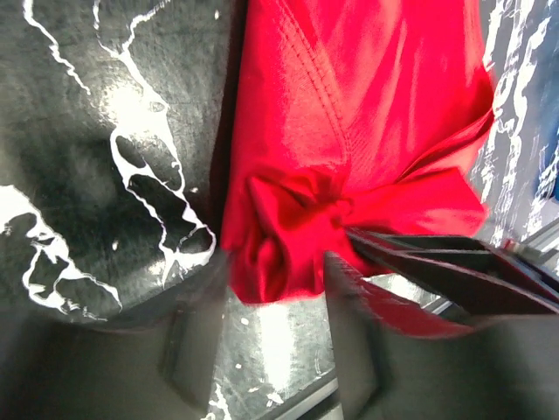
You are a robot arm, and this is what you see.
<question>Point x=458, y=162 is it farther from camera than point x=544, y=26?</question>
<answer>no</answer>
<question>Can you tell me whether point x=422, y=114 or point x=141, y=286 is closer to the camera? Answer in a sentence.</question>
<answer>I'd say point x=141, y=286.</answer>
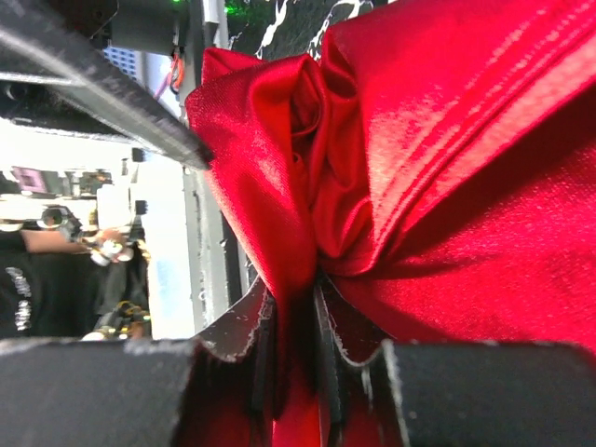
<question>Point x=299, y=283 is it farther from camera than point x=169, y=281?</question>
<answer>no</answer>
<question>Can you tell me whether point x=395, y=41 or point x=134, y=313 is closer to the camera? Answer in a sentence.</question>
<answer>I'd say point x=395, y=41.</answer>
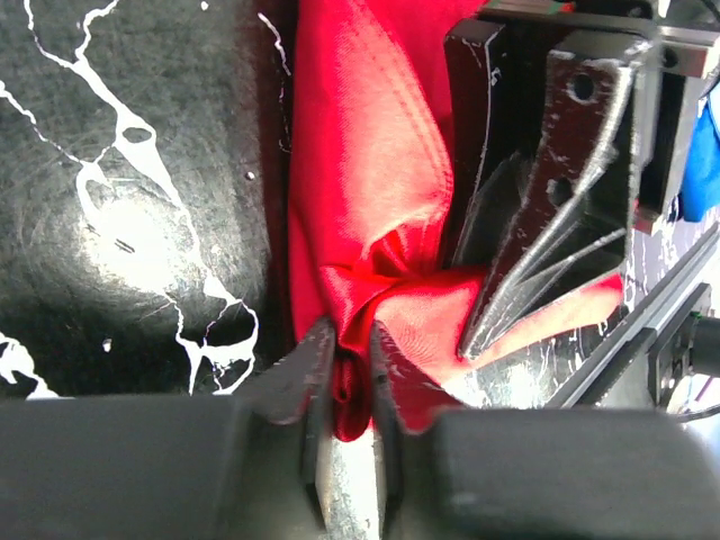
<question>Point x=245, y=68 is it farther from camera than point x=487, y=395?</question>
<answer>no</answer>
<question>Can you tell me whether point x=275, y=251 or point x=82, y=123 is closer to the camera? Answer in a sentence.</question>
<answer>I'd say point x=82, y=123.</answer>
